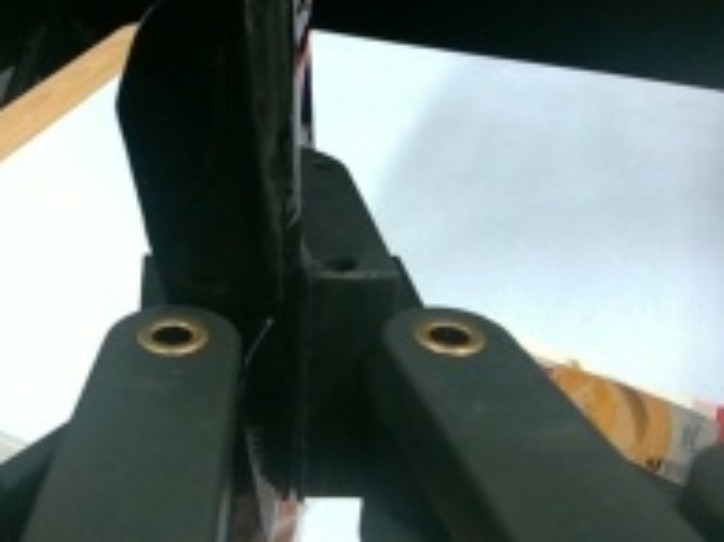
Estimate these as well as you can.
Operator: Judging from the image, how far is point (413, 477) from the pouch at (250, 142)?
1) 0.4 cm
2) 0.9 cm
3) 3.5 cm
4) 1.8 cm
Robot: 3) 3.5 cm
Operator: Determine whether point (413, 477) is located at a distance greater than 5.4 cm from the camera.
1) Yes
2) No
Robot: 1) Yes
Operator: Next, the distance between point (321, 309) and point (517, 154).
1) 30.4 cm
2) 48.4 cm
Robot: 2) 48.4 cm
Operator: i need the depth for point (517, 154)
1) 232.3 cm
2) 143.8 cm
3) 89.0 cm
4) 55.1 cm
Robot: 4) 55.1 cm
Operator: Compute the depth difference, point (102, 269) minus the pouch at (250, 142).
1) 19.6 cm
2) 34.3 cm
Robot: 2) 34.3 cm
Operator: Point (232, 276) from point (183, 436), distance?
1) 2.6 cm
2) 4.5 cm
3) 7.7 cm
4) 13.2 cm
Robot: 1) 2.6 cm
Operator: What's the range from the camera to point (321, 309)?
1) 5.3 cm
2) 8.5 cm
3) 3.3 cm
4) 2.1 cm
Robot: 2) 8.5 cm
